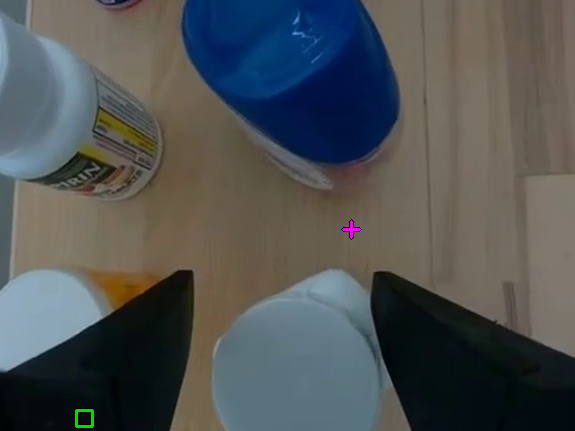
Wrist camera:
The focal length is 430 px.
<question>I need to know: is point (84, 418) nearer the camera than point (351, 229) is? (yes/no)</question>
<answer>Yes</answer>
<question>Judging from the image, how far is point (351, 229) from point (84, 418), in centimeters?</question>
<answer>14.5 centimeters</answer>
